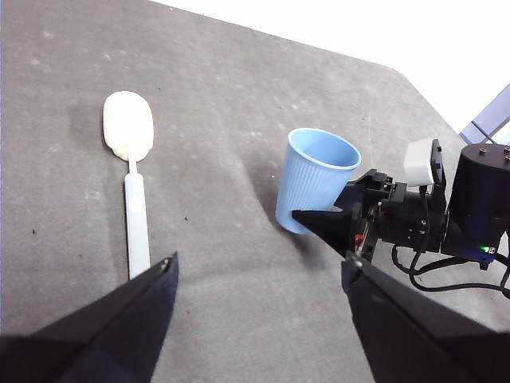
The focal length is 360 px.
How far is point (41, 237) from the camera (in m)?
0.327
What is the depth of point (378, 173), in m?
0.411
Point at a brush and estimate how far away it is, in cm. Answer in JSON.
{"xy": [131, 183], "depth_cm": 38.1}
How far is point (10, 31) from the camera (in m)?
0.484
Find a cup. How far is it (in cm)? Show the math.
Location: (315, 179)
Opposite edges: (281, 176), (343, 188)
Span in the image = √((343 - 281)² + (188 - 176)²) = 63 px
Real span ≈ 7.1 cm
Distance = focal length × real span / span in the image = 360 × 7.1 / 63 = 40.6 cm
